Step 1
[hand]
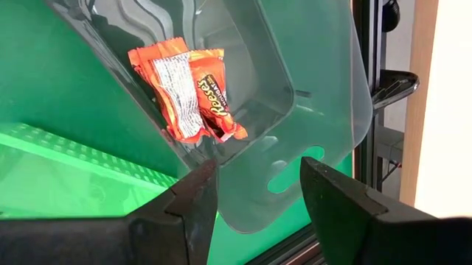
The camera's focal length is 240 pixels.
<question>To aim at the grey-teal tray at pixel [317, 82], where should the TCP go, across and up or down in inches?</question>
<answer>2.4 inches right, then 0.9 inches up</answer>
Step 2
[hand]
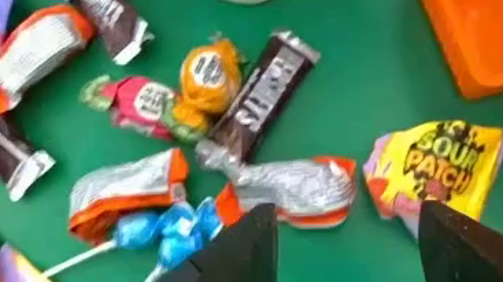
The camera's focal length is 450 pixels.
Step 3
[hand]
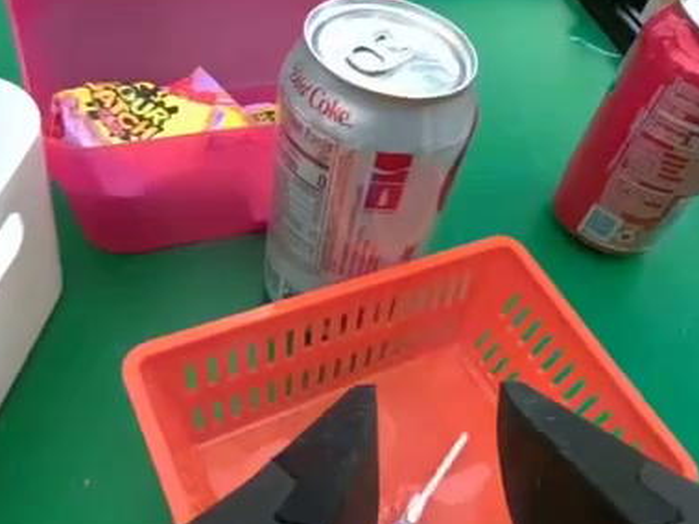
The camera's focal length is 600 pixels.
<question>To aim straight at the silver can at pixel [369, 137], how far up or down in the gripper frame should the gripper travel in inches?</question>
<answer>1.7 inches up</answer>
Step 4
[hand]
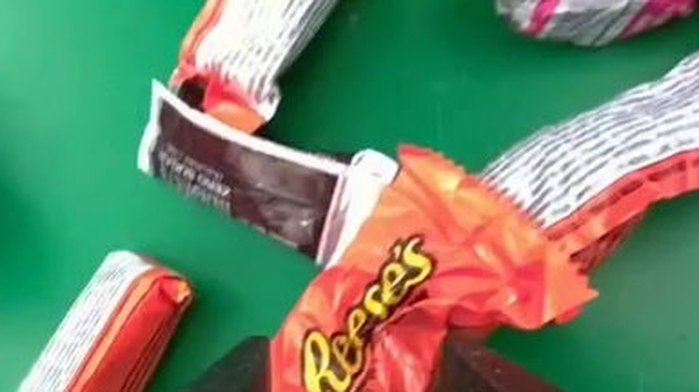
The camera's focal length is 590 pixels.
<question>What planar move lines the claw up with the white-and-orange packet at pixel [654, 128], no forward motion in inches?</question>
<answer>2.1 inches right, then 1.6 inches up</answer>
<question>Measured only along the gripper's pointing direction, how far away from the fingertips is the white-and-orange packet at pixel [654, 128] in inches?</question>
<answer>~0.4 inches</answer>
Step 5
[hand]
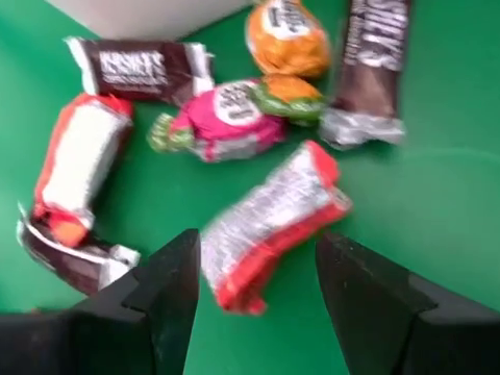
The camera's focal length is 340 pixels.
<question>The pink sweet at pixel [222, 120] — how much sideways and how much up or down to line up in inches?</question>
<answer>0.5 inches left, then 1.3 inches up</answer>
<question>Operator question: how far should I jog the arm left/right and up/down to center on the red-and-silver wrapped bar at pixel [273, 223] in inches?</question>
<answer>0.2 inches right, then 0.2 inches up</answer>
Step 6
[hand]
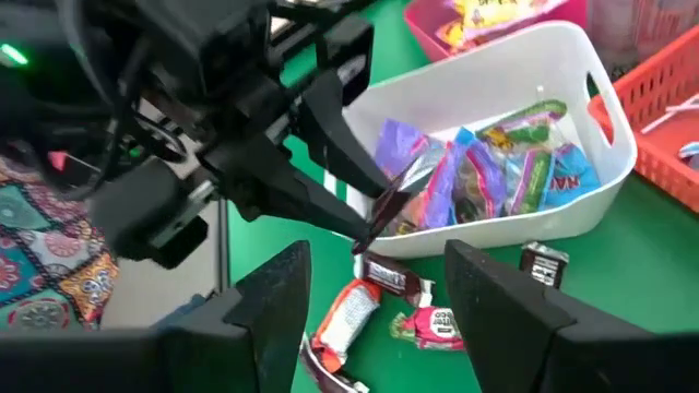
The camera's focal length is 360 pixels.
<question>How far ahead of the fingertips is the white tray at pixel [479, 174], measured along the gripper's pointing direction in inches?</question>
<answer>~6.0 inches</answer>
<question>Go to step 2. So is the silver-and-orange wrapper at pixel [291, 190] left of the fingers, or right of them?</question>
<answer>left</answer>
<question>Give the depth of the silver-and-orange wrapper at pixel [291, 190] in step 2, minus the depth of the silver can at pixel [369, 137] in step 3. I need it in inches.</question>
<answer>1.8 inches</answer>
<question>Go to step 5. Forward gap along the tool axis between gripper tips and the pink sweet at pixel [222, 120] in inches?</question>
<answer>~1.5 inches</answer>
